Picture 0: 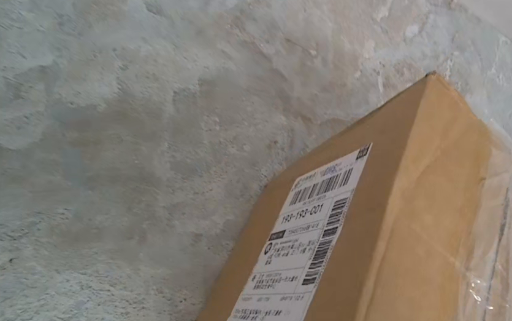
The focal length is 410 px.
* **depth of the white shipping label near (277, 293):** 18.4cm
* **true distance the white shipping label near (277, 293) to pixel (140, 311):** 10.4cm
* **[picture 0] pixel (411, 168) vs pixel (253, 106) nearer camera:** Pixel (411, 168)
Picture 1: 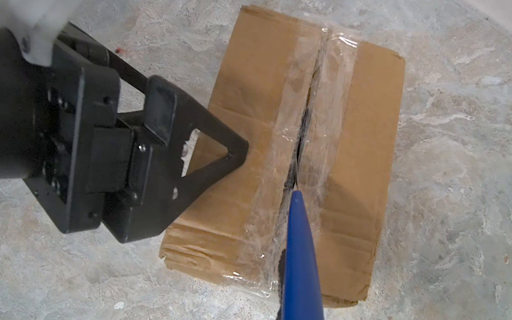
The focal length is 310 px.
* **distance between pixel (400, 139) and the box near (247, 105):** 25.8cm
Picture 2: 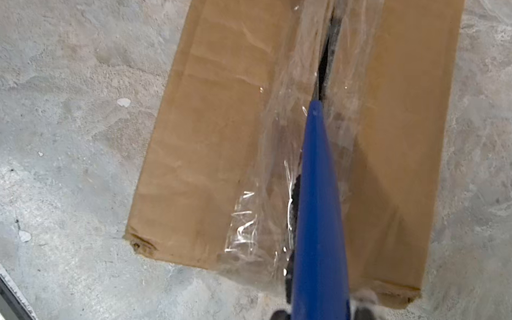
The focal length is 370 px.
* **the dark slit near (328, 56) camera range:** 16.3cm
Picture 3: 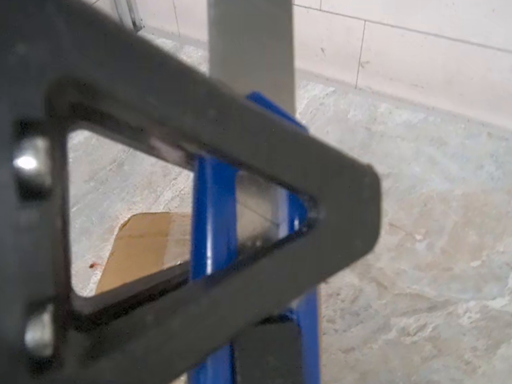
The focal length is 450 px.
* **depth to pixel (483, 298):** 41.3cm
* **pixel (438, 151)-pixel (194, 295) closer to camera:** Pixel (194, 295)
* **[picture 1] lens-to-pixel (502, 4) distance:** 45.8cm
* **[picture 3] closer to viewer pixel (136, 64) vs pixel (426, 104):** Pixel (136, 64)
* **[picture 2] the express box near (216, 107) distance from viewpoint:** 15.9cm
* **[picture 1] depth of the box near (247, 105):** 21.4cm
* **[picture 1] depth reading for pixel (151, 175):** 14.0cm
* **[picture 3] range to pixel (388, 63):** 60.2cm
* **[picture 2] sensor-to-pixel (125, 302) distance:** 30.6cm
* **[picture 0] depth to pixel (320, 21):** 40.2cm
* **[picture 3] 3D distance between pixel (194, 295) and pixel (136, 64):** 3.4cm
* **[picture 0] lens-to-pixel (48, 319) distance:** 23.3cm
